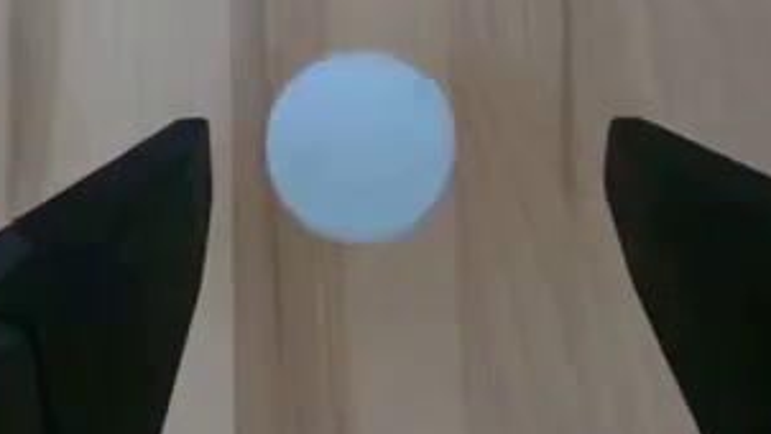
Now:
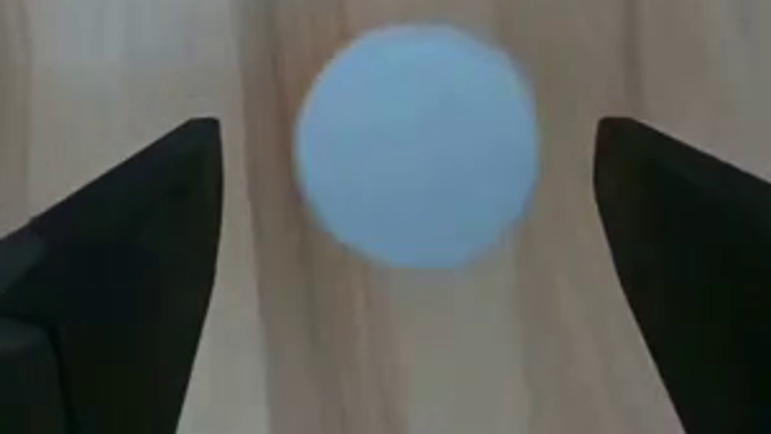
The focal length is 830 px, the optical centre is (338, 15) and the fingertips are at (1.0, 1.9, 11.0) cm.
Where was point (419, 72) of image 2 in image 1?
[363, 82]
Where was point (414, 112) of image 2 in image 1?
[357, 114]
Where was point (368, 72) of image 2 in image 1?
[327, 88]
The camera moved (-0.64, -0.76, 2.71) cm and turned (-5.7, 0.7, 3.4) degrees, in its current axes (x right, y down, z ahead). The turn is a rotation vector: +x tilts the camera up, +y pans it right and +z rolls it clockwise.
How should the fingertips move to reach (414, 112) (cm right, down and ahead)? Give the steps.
Match in image 1: (357, 114)
Lens distortion: small
With the camera's turn undone = (357, 114) rotated by (5.7, -0.7, -3.4) degrees = (350, 30)
Disparity in y = 30 - 112 = -82 px
Pixels from centre = 30 - 15 = 15 px
Depth = (focal length * move down - pixels from centre * move ahead) / disparity = (830 * (-0.76) - 15 * 2.71) / (-82) = (-630.8 - 40.65) / (-82) = -671.45 / (-82) = 8.2 cm
Right of the camera = (x - centre x) * depth / focal length = (414 - 338) * 8.2 / 830 = 0.8 cm
Down from the camera = (y - centre y) * depth / focal length = (112 - 15) * 8.2 / 830 = 1.0 cm
From the fingertips = (right, down, depth) - fingertips = (0.8, 1.0, 8.2) - (1.0, 1.9, 11.0) = (-0.2, -0.9, -2.8) cm
Would the fingertips close on that exact spot? no
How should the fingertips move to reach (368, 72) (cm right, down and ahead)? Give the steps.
Match in image 1: (327, 88)
Lens distortion: small
With the camera's turn undone = (327, 88) rotated by (5.7, -0.7, -3.4) degrees = (319, 6)
Disparity in y = 6 - 72 = -66 px
Pixels from centre = 6 - 15 = -9 px
Depth = (focal length * move down - pixels from centre * move ahead) / disparity = (830 * (-0.76) - (-9) * 2.71) / (-66) = (-630.8 - (-24.39)) / (-66) = -606.41 / (-66) = 9.2 cm
Right of the camera = (x - centre x) * depth / focal length = (368 - 338) * 9.2 / 830 = 0.3 cm
Down from the camera = (y - centre y) * depth / focal length = (72 - 15) * 9.2 / 830 = 0.6 cm
From the fingertips = (right, down, depth) - fingertips = (0.3, 0.6, 9.2) - (1.0, 1.9, 11.0) = (-0.7, -1.3, -1.8) cm
Would the fingertips close on that exact spot? maybe
